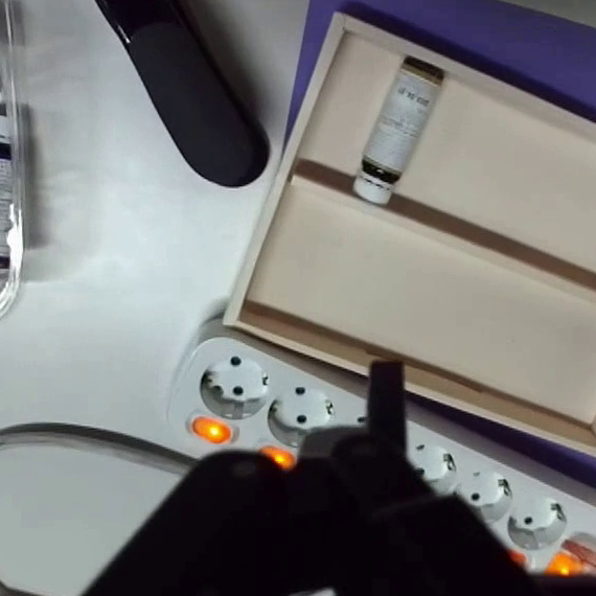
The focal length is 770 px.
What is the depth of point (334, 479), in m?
0.119
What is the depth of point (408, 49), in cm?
40.0
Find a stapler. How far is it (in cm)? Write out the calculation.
Location: (181, 74)
Edges: (143, 81), (205, 42)
Span in pixels = √((205 − 143)² + (81 − 42)²) = 73 px
Real span ≈ 3.6 cm
Distance from the camera = focal length × real span ÷ span in pixels = 770 × 3.6 ÷ 73 = 38.0 cm
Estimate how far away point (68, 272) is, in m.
0.442
